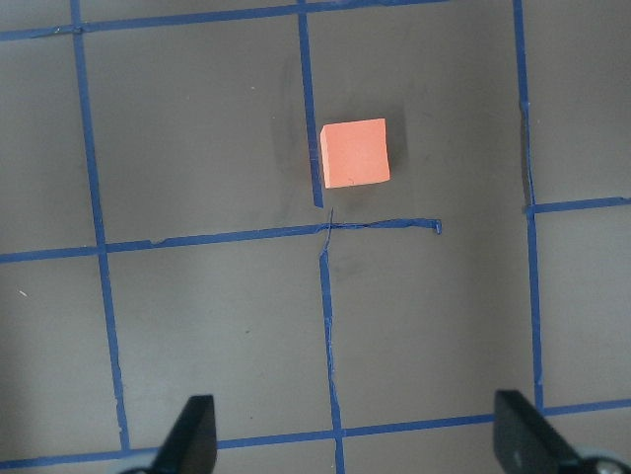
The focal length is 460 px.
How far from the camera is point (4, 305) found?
1.683 feet

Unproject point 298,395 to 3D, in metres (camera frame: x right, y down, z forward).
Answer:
(-0.021, 0.180, 0.528)

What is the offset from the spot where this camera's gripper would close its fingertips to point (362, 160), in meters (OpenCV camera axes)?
(0.033, -0.135, 0.292)

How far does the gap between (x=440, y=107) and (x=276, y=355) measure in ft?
1.096

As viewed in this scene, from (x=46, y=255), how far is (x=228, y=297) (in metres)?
0.207

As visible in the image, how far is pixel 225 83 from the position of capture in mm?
501

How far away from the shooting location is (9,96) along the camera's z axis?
19.55 inches

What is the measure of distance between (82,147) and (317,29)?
28.9cm

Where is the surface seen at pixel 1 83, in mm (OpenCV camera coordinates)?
(-343, -169, 496)

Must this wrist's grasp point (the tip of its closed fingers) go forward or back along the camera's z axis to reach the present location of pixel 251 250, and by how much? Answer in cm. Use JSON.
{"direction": "forward", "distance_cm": 35.5}

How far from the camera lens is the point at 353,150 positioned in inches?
17.79

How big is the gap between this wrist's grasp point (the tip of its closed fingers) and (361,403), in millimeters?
395

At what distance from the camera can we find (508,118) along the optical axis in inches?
20.09

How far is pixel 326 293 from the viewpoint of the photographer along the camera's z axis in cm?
52.1

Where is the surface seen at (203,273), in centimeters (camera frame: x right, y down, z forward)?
(-12.7, 3.8, 51.5)

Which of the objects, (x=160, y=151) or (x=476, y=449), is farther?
(x=476, y=449)

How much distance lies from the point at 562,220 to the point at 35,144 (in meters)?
0.594

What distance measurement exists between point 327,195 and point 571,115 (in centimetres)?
28.7

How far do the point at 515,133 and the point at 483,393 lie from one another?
0.300m

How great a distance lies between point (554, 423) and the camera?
53.8 cm

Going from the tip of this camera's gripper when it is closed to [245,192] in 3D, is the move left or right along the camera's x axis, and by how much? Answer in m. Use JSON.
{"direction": "left", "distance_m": 0.092}

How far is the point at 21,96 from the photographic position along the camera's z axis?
0.497 m

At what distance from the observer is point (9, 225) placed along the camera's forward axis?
50.7 centimetres
